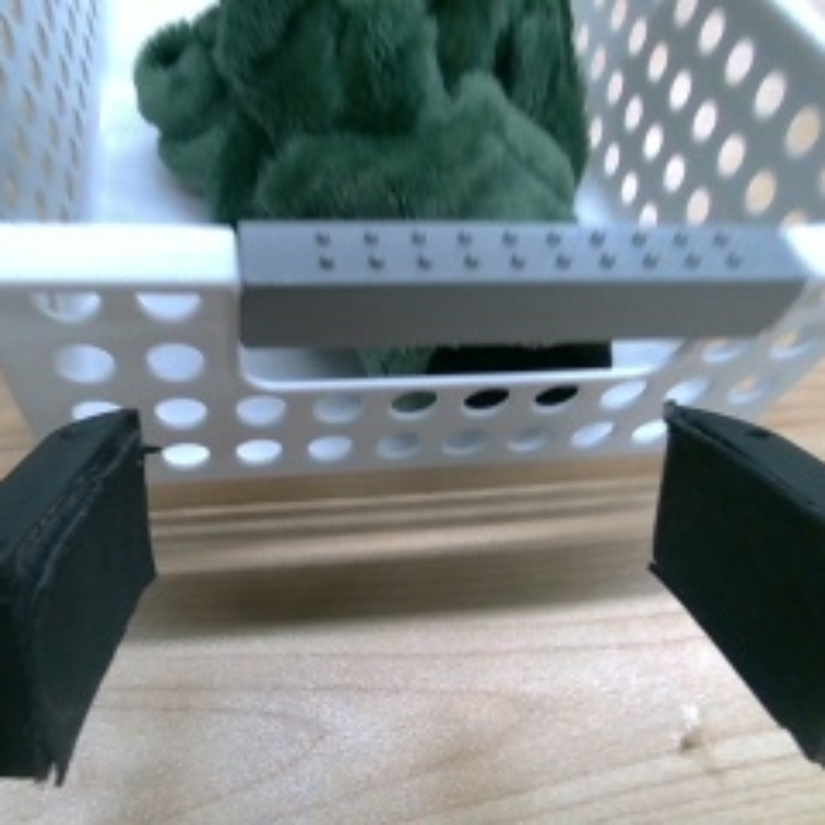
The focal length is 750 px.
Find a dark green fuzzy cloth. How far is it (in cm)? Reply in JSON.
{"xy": [372, 104], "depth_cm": 13.9}
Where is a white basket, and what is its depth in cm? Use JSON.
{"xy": [118, 328], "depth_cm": 10.9}
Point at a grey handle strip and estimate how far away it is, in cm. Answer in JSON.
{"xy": [517, 283], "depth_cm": 9.9}
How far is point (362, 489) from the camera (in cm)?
16.6
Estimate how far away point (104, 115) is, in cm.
23.7
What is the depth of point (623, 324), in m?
0.108
